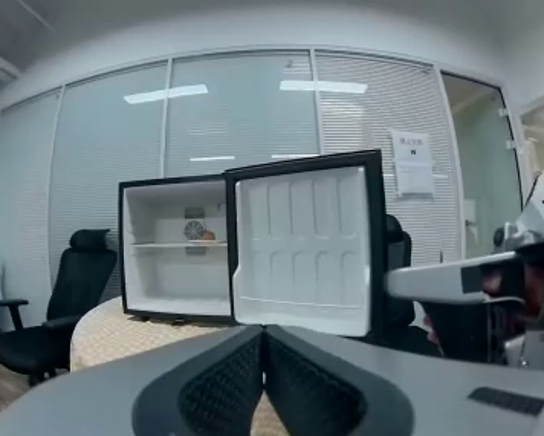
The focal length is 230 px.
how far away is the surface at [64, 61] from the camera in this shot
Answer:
1.48 metres.
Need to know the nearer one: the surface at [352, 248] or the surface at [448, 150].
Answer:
The surface at [352, 248], I think.
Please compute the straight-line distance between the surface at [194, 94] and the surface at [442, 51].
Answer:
2.26 metres
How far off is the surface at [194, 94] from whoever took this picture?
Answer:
It's roughly 1.52 metres from the lens.
